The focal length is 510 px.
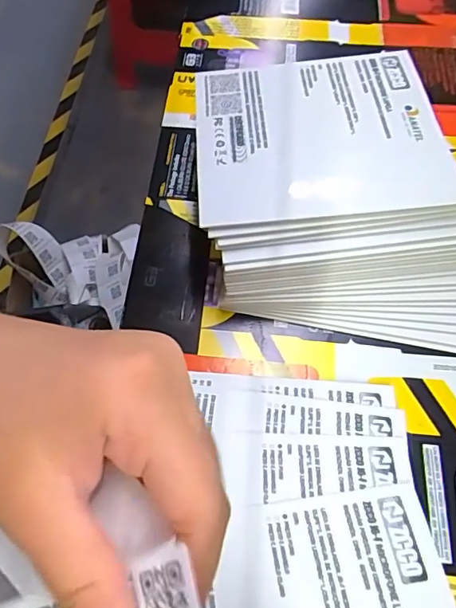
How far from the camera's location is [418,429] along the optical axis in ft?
0.775

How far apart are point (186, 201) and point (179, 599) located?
0.215 meters

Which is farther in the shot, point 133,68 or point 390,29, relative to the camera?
point 133,68

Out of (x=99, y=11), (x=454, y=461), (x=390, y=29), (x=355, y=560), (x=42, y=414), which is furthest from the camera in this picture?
(x=99, y=11)

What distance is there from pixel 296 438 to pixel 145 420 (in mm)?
115

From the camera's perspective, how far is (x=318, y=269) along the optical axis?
0.241m

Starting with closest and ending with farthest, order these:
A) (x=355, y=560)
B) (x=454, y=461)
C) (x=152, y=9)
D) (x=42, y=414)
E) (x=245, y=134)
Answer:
(x=42, y=414) < (x=355, y=560) < (x=454, y=461) < (x=245, y=134) < (x=152, y=9)

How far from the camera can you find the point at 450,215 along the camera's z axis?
23.1 centimetres

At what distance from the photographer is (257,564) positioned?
0.197 meters

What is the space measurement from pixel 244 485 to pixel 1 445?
0.113m

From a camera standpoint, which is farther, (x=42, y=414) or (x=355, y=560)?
(x=355, y=560)

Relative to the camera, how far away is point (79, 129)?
1559mm

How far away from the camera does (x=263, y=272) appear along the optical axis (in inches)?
9.41

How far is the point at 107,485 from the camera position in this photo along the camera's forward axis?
14.4cm

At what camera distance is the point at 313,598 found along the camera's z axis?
0.621 ft

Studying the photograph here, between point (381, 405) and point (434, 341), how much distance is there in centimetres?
4.7

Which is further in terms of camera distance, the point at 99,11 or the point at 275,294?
the point at 99,11

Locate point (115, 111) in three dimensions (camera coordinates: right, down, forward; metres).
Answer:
(-0.351, -0.599, 1.530)

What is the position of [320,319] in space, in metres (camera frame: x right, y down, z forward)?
(0.046, 0.007, 0.257)

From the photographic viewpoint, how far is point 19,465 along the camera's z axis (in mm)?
126

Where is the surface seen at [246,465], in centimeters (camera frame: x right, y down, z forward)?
(0.8, 6.7, 21.6)

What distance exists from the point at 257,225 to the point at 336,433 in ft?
0.323
